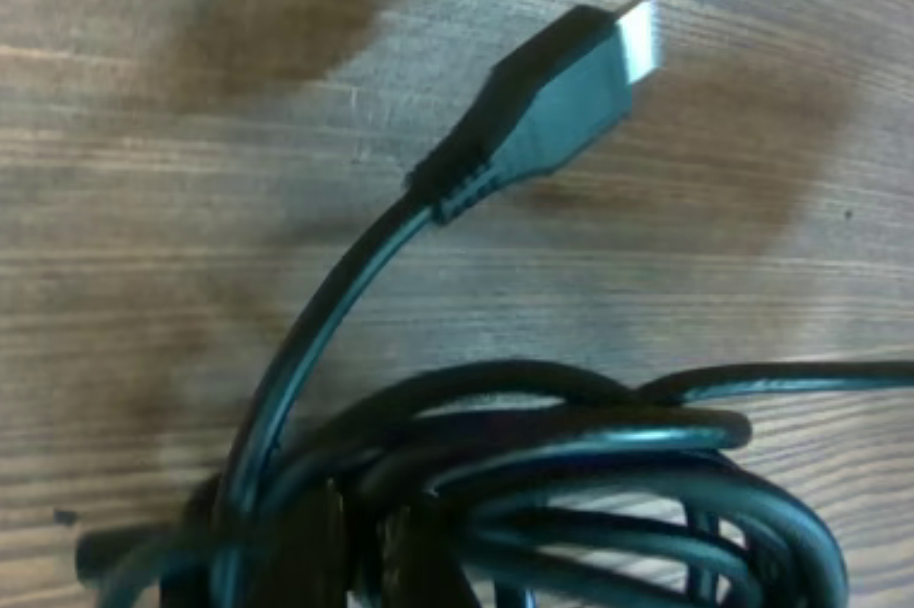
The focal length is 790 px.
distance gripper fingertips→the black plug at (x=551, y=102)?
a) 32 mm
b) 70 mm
b)
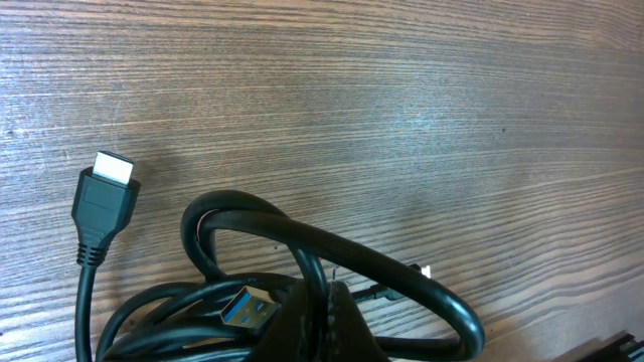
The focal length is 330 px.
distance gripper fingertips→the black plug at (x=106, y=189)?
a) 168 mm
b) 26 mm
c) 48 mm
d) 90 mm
d)
